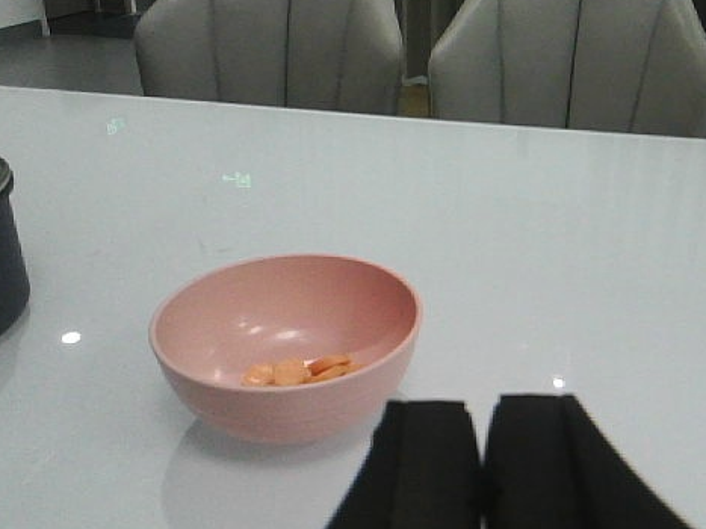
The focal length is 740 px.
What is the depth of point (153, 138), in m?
0.808
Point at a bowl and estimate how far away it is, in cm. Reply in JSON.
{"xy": [284, 306], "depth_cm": 44.0}
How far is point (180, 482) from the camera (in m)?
0.353
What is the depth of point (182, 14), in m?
1.342
